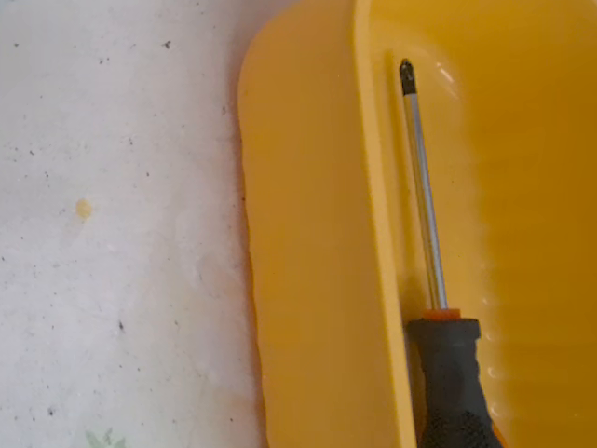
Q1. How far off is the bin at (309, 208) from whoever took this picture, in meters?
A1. 0.218 m

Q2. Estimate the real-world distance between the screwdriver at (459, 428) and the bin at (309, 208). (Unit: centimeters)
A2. 12.0 cm

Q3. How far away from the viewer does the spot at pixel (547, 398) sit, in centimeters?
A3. 33.9 cm

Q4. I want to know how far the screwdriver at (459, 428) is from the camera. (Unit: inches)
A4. 11.5 in

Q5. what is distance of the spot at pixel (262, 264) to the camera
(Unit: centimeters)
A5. 23.9 cm

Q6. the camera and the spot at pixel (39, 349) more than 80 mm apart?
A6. yes

